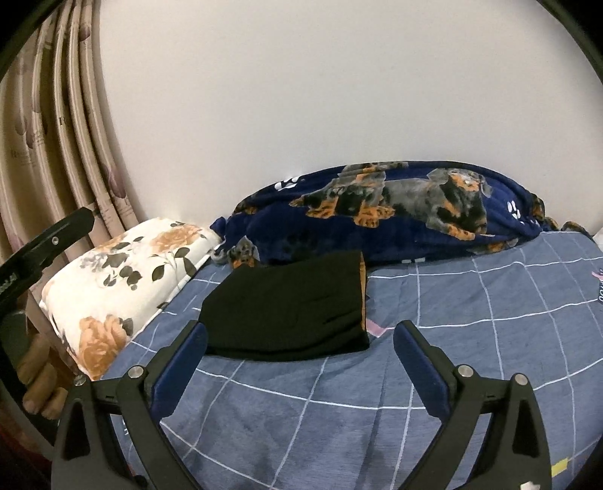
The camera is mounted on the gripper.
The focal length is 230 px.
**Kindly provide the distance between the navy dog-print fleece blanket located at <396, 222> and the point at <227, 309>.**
358 millimetres

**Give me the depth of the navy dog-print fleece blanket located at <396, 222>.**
405 millimetres

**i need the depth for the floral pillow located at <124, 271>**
551 millimetres

